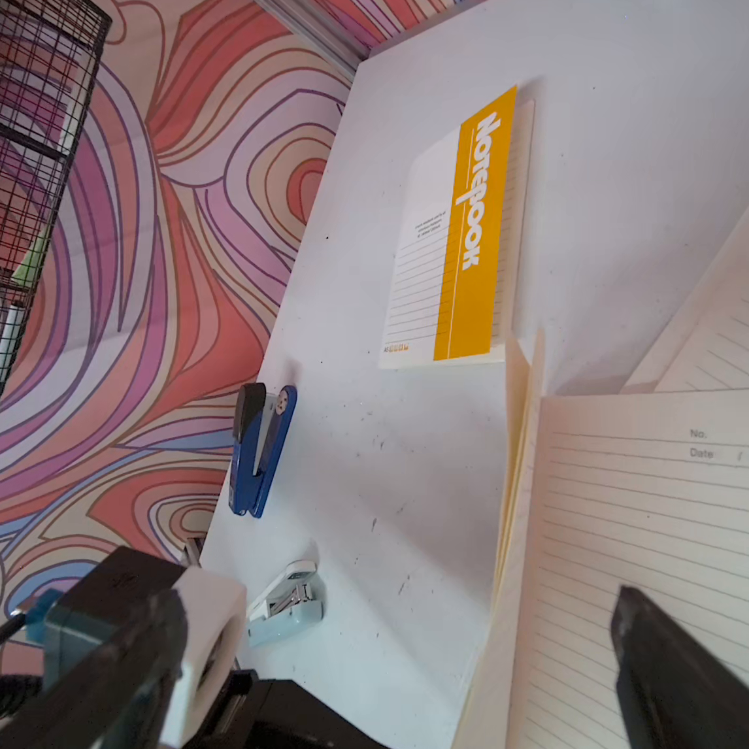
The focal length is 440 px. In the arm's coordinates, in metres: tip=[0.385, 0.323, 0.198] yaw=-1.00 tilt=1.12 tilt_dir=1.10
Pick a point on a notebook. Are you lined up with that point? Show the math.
Notebook: at (454, 272)
Spot straight below the gripper: (676, 596)
Offset right in the image ≈ -0.111 m
Offset up in the image ≈ 0.219 m
Image right, in the arm's axes = (cos(yaw), sin(yaw)) = (cos(-1.00), sin(-1.00)) = (0.540, -0.841)
Image up, in the arm's axes = (-sin(yaw), cos(yaw)) = (0.841, 0.540)
Move = offset right · image right + offset up · image up = -0.111 · (0.540, -0.841) + 0.219 · (0.841, 0.540) = (0.124, 0.212) m
Goal = tip + move = (0.385, 0.323) + (0.124, 0.212) = (0.509, 0.535) m
Length of the move = √(0.124² + 0.212²) = 0.246 m
Lined up (within 0.02 m)? 0.246 ≥ 0.02, so no
